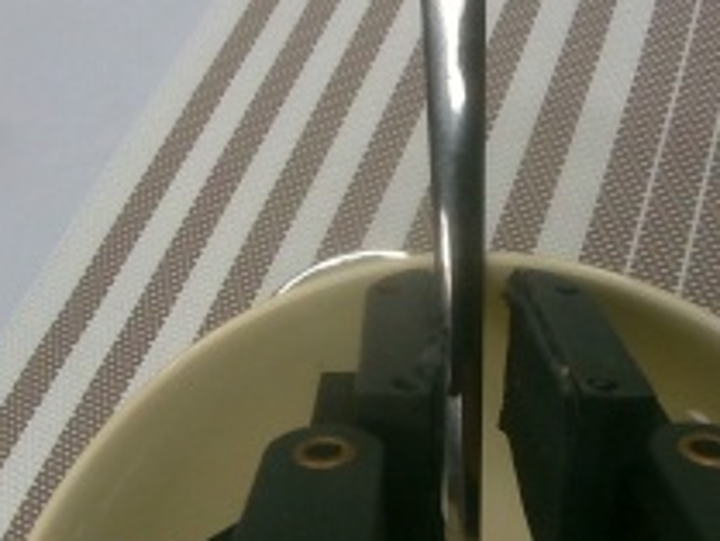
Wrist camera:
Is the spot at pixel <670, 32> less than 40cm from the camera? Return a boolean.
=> True
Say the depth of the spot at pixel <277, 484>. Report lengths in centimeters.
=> 6.5cm
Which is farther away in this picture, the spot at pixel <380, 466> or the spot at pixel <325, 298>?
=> The spot at pixel <325, 298>
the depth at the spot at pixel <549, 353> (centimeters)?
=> 7.8cm
